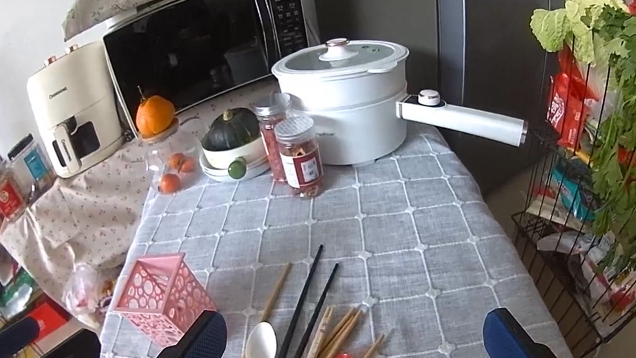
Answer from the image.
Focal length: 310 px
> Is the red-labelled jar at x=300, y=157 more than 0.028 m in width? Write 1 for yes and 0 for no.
1
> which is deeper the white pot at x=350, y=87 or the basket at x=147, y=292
The white pot.
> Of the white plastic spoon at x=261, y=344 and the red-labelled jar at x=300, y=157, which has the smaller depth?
The white plastic spoon.
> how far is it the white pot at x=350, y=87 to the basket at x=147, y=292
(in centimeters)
38.4 cm.
